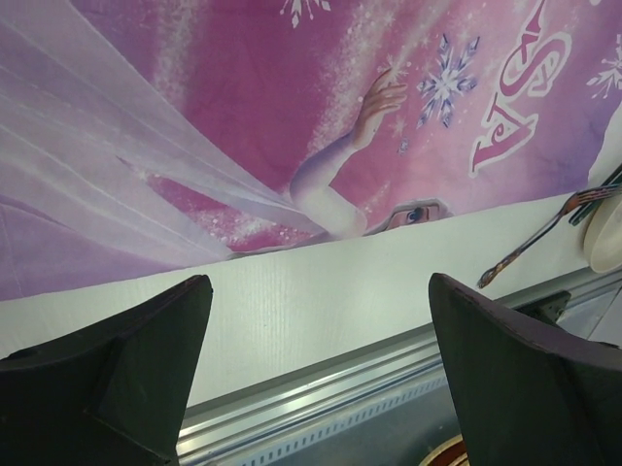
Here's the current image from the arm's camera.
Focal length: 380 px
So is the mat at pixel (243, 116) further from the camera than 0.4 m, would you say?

Nope.

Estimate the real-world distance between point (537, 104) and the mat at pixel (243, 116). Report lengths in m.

0.272 m.

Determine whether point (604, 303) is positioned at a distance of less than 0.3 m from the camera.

Nope.

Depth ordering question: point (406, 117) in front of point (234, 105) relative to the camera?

Nope.

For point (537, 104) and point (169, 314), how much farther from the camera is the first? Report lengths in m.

0.226 m.

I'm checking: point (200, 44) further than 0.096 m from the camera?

Yep.

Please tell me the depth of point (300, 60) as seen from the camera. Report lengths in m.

0.218 m.

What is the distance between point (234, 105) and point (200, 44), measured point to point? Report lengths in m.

0.036 m.

